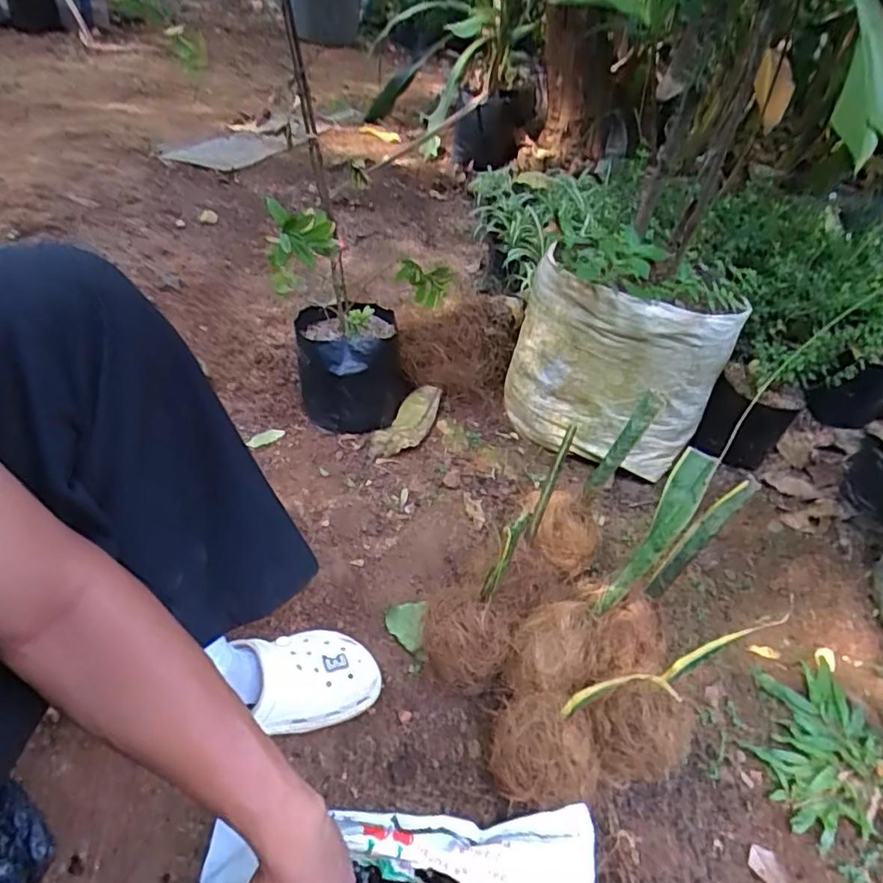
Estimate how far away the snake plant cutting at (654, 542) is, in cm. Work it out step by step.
Opposite edges: (697, 450), (603, 612)
Real span ≈ 19.8 cm
Span in pixels = √((697 − 603)² + (612 − 450)²) = 187 px
Focal length ≈ 600 px
Depth = focal length × real span / span in pixels = 600 × 19.8 / 187 = 63.5 cm
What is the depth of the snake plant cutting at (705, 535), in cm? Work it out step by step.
Opposite edges: (751, 479), (646, 593)
Real span ≈ 16.7 cm
Span in pixels = √((751 − 646)² + (593 − 479)²) = 155 px
Depth = focal length × real span / span in pixels = 600 × 16.7 / 155 = 64.6 cm
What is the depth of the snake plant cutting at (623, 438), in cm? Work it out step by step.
Opposite edges: (656, 394), (590, 493)
Real span ≈ 14.5 cm
Span in pixels = √((656 − 590)² + (493 − 394)²) = 119 px
Depth = focal length × real span / span in pixels = 600 × 14.5 / 119 = 73.1 cm
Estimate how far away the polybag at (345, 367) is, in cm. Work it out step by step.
Opposite edges: (352, 303), (352, 434)
Real span ≈ 21.1 cm
Span in pixels = 434 − 303 = 131 px
Depth = focal length × real span / span in pixels = 600 × 21.1 / 131 = 96.6 cm
